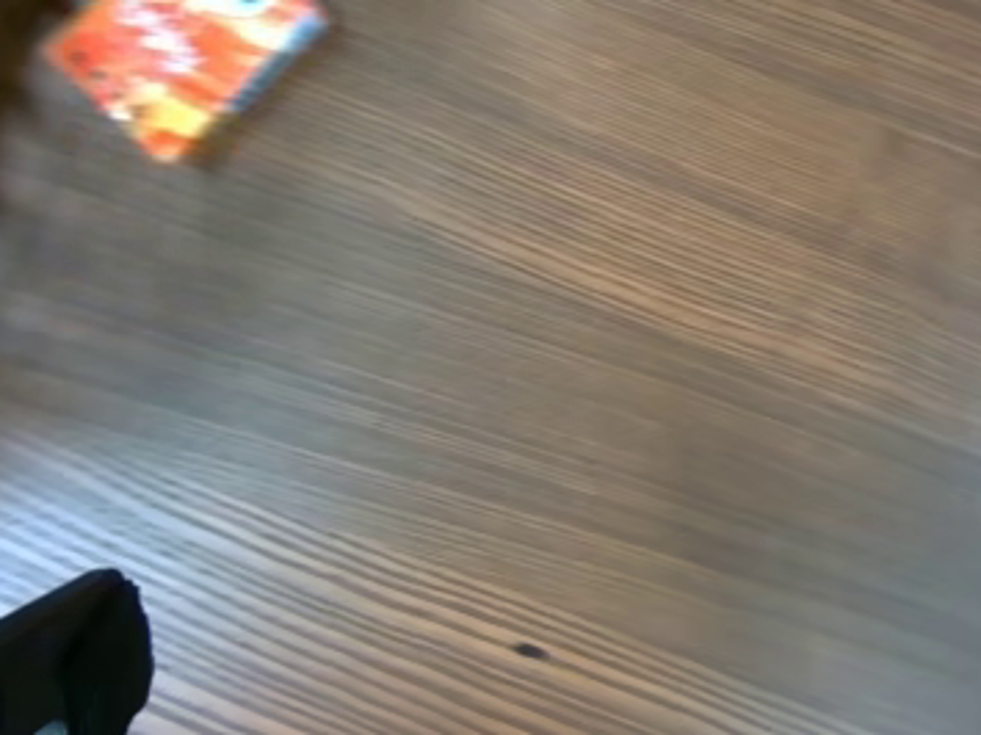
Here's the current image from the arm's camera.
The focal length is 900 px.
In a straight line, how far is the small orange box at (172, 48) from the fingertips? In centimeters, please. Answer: ~26.5 cm.
